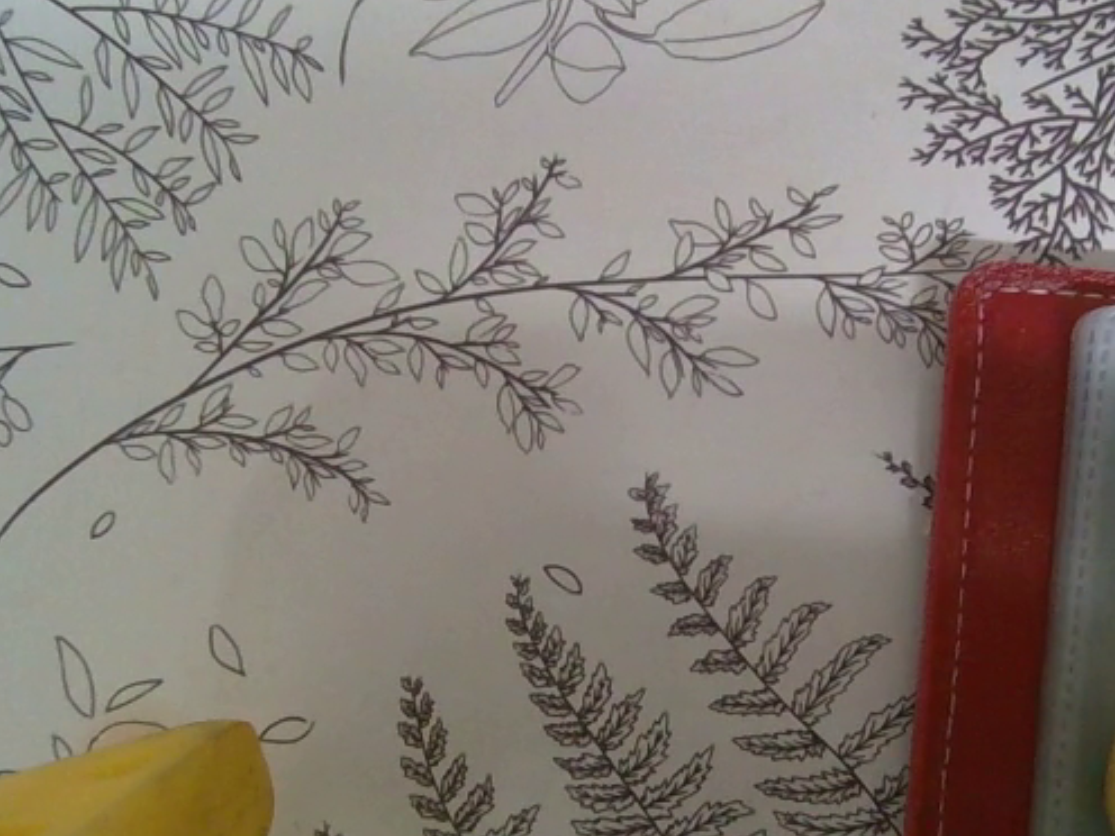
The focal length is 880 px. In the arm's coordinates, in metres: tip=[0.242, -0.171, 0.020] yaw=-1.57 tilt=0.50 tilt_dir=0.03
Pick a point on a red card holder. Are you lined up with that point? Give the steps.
Red card holder: at (1017, 311)
Where the gripper would land: (699, 728)
Gap right in the image ≈ 0.035 m
Gap up in the image ≈ 0.047 m
Image right, in the arm's axes = (cos(yaw), sin(yaw)) = (cos(-1.57), sin(-1.57)) = (0.001, -1.000)
Image up, in the arm's axes = (-sin(yaw), cos(yaw)) = (1.000, 0.001)
Move = gap right * image right + gap up * image up = 0.035 * (0.001, -1.000) + 0.047 * (1.000, 0.001) = (0.047, -0.035) m
Goal = tip + move = (0.242, -0.171) + (0.047, -0.035) = (0.289, -0.206) m
Distance to move = sqrt(0.047^2 + (-0.035)^2) = 0.059 m
Lined up (within 0.02 m)? 0.059 >= 0.02, so no
